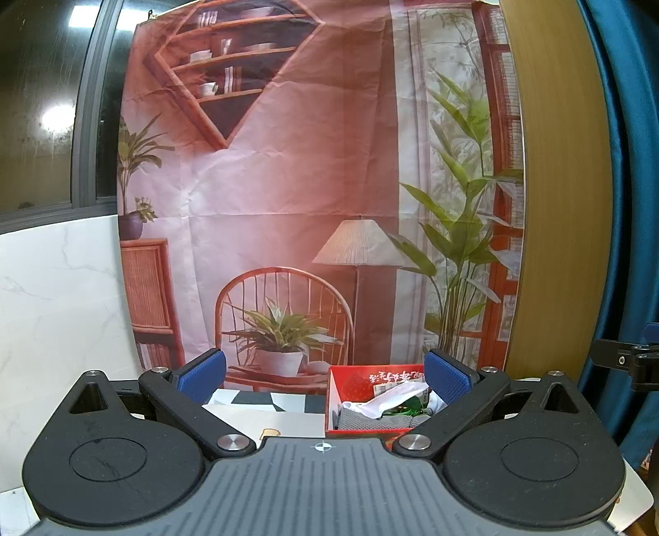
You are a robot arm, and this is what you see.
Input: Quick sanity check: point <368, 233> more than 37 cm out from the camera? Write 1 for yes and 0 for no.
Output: 1
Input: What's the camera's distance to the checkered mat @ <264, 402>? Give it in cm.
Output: 71 cm.
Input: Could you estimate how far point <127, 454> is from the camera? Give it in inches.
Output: 2 in.
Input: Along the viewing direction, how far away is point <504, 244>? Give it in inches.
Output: 29 in.
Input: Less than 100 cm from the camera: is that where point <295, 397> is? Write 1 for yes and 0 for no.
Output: 1
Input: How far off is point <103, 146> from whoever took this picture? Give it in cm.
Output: 88 cm.
